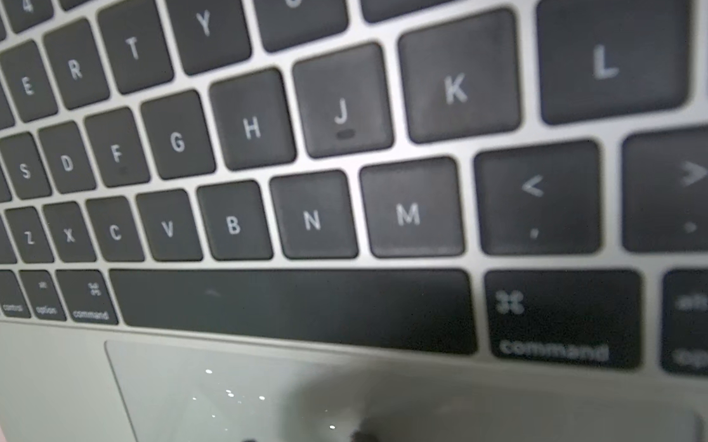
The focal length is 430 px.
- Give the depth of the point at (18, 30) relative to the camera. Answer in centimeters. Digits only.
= 9.3
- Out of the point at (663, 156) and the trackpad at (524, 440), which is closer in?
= point at (663, 156)
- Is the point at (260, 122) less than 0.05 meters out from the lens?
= No
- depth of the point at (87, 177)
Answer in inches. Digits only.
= 4.0
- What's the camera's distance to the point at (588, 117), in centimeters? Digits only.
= 6.4
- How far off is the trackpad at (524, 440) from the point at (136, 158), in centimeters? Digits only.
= 9.8
